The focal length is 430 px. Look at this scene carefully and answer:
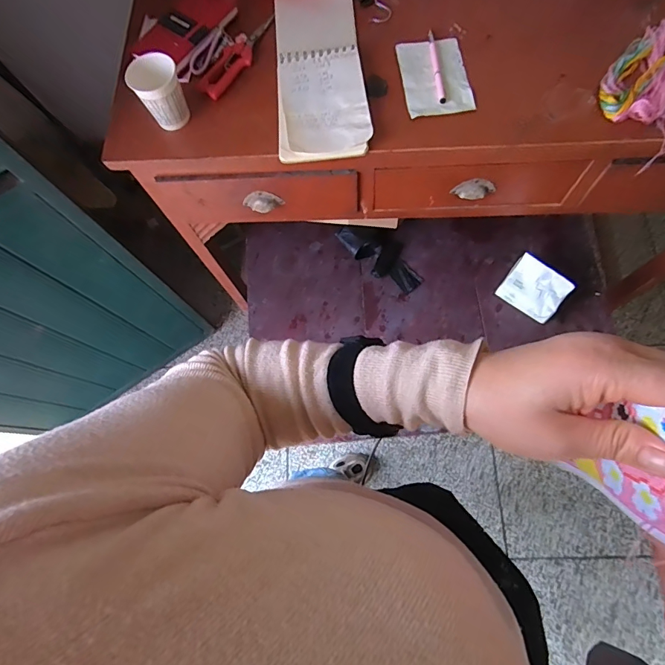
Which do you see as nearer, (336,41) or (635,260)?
(336,41)

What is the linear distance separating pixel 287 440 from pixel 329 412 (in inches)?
2.08

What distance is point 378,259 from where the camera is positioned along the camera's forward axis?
0.978 metres

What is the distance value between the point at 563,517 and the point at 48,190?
1.427 m

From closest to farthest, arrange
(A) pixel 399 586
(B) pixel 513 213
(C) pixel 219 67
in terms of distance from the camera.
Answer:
1. (A) pixel 399 586
2. (C) pixel 219 67
3. (B) pixel 513 213

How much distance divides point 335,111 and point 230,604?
668 millimetres

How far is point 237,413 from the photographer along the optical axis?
0.934ft

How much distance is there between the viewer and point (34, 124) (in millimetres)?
1302

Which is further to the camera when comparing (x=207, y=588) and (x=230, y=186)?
(x=230, y=186)

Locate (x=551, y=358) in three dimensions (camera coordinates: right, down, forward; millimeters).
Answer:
(117, 14, 228)

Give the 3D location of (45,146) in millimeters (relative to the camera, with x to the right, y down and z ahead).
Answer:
(-895, -578, 1324)

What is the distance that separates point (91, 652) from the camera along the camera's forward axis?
0.438 feet

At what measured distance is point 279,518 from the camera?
0.196 metres

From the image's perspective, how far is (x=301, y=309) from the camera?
3.194 ft

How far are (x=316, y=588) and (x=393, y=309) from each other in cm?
81.1

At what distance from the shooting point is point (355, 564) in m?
0.190

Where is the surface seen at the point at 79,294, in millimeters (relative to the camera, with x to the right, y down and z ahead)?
(-565, -84, 949)

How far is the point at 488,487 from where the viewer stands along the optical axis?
1.232 m

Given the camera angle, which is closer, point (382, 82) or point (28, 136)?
point (382, 82)

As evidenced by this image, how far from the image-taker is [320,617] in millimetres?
168

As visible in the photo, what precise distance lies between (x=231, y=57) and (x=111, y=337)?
0.718 metres

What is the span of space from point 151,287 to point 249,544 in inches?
38.62

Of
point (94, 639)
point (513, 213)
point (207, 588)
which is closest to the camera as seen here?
point (94, 639)
